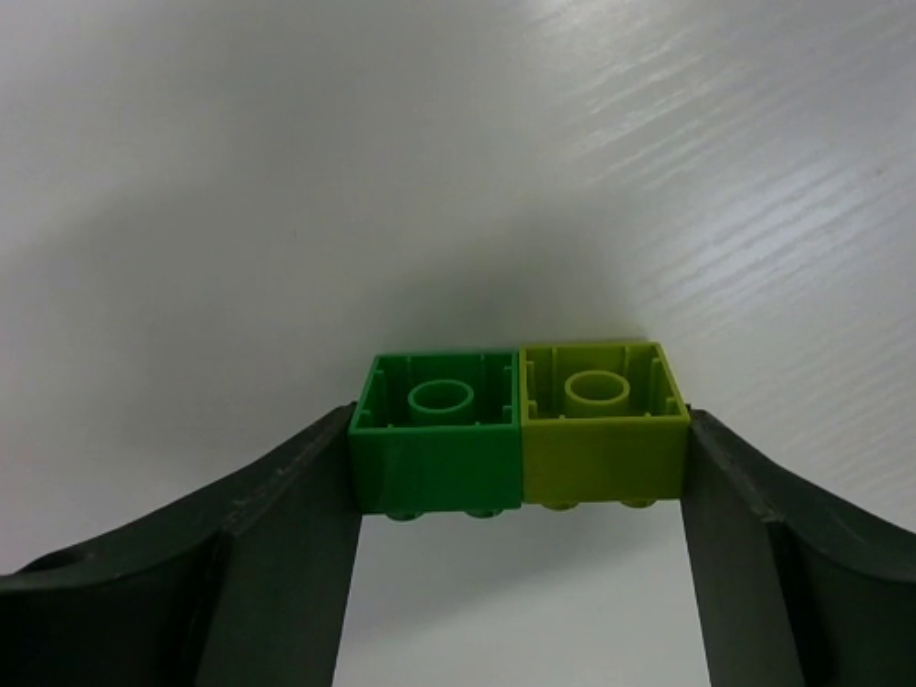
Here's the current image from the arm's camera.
Relative to the camera, the lego block near [604, 410] sits at a depth of 13.9 cm.
Compared with the jaws, the lego block near [604, 410] is off to the right.
Laterally, the two-brick block near [554, 424] lies away from the gripper tips by 0.7 cm right.
